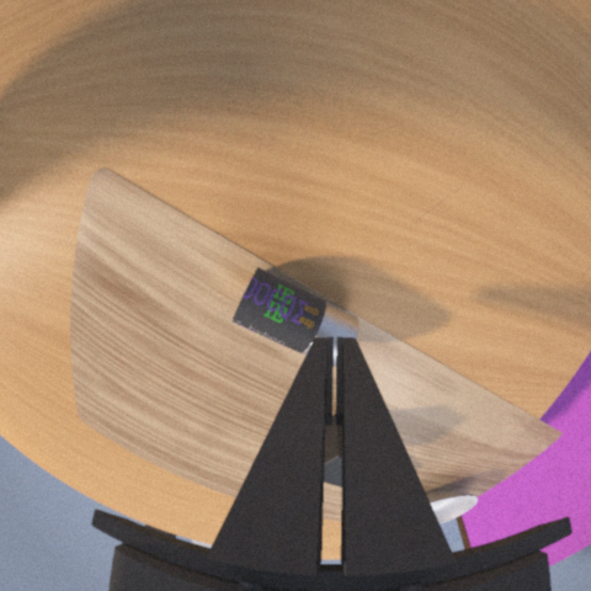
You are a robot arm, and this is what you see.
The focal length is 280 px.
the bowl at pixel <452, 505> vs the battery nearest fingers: battery
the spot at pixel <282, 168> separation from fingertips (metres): 0.073
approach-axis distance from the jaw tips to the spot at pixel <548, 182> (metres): 0.058
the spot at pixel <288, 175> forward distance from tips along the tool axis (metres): 0.049
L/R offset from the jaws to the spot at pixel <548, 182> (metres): 0.112 to the right
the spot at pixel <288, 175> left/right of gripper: left
